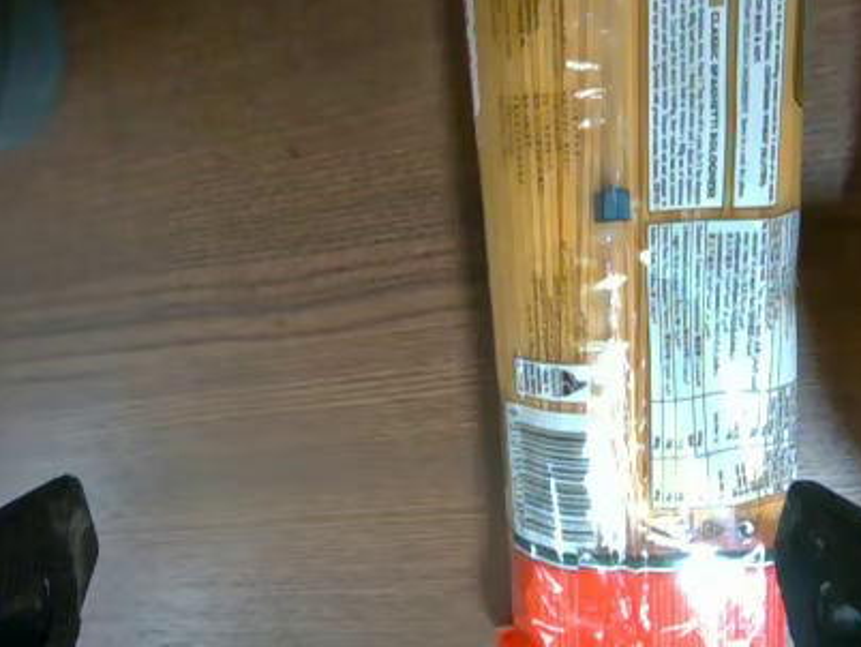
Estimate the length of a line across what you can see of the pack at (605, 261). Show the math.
Real size ~ 8.1 cm
Edge pixels: (489, 261), (795, 261)
Apparent size = 795 - 489 = 306 px
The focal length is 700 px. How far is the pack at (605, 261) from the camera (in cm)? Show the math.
Distance = focal length * real size / apparent size = 700 * 8.1 / 306 = 18.5 cm
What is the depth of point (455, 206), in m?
0.220
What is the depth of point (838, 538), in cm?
8.1
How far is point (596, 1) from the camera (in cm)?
16.5
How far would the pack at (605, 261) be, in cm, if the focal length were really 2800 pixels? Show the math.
Distance = focal length * real size / apparent size = 2800 * 8.1 / 306 = 74.1 cm
